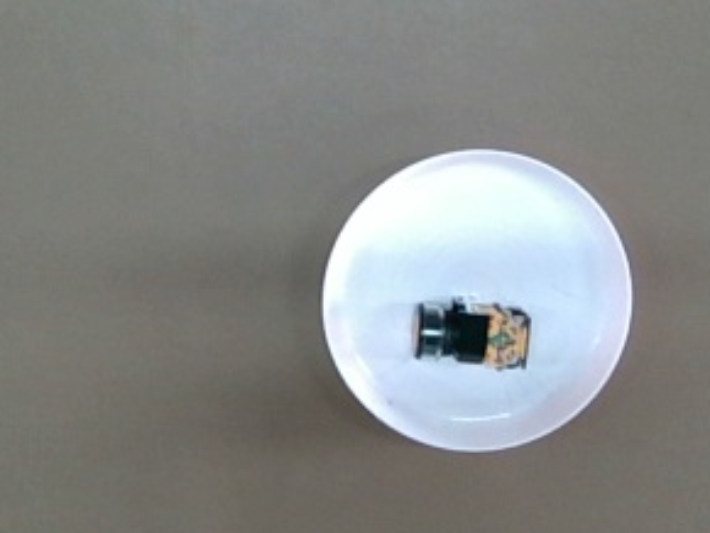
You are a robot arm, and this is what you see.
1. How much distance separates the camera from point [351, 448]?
23.8 inches.
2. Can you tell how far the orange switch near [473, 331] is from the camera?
22.7 inches.
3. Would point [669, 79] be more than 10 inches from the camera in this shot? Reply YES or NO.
YES.
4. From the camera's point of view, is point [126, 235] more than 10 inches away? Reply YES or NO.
YES.
